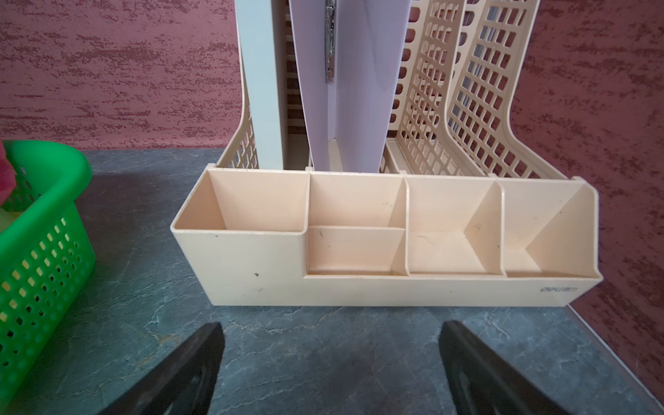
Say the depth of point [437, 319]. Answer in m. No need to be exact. 0.20 meters.
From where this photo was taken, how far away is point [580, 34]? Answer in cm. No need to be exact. I'd estimate 25 centimeters.
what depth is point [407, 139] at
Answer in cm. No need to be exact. Approximately 40 centimeters.
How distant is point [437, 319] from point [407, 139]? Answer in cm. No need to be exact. Just about 28 centimeters.
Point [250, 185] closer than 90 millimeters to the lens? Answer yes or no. no
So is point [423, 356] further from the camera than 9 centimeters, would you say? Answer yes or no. yes
